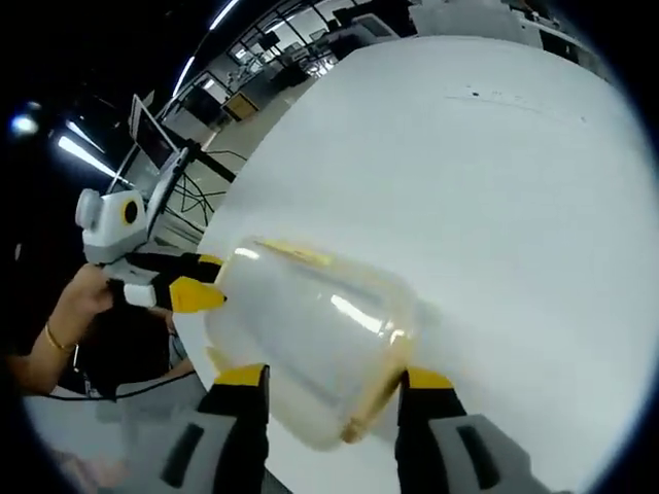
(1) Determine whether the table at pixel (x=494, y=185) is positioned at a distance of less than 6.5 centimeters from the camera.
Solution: No.
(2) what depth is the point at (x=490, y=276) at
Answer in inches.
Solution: 5.6 inches or so.
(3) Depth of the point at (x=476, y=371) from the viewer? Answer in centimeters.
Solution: It's roughly 12.1 centimeters from the lens.
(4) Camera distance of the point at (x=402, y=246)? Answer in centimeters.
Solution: Roughly 19.4 centimeters from the viewpoint.
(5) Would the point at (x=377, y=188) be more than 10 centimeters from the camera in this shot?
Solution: Yes.
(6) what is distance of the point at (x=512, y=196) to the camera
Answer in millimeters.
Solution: 147 millimeters or so.
